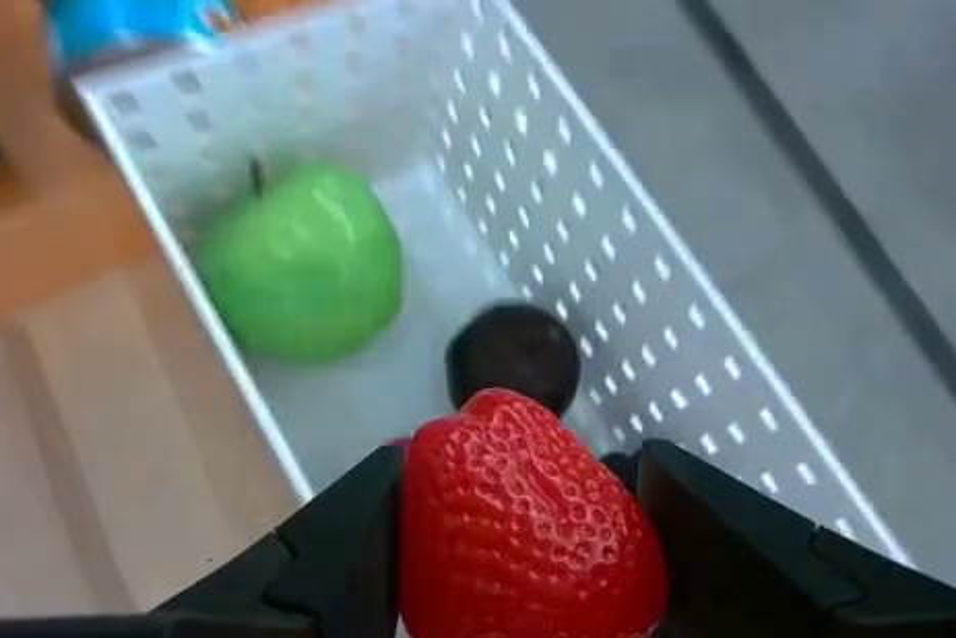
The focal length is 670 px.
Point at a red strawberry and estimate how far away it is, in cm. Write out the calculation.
Pixel: (527, 556)
Endpoints: (403, 617), (623, 485)
Size in pixels = √((623 − 403)² + (617 − 485)²) = 257 px
Actual size ≈ 3.6 cm
Depth = focal length × actual size ÷ size in pixels = 670 × 3.6 ÷ 257 = 9.4 cm
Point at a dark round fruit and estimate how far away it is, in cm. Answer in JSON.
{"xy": [515, 356], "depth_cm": 26.6}
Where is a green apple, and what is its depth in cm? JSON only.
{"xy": [298, 263], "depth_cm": 23.8}
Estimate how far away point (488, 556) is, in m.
0.09
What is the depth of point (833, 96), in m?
1.61
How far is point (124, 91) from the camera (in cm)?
20.1
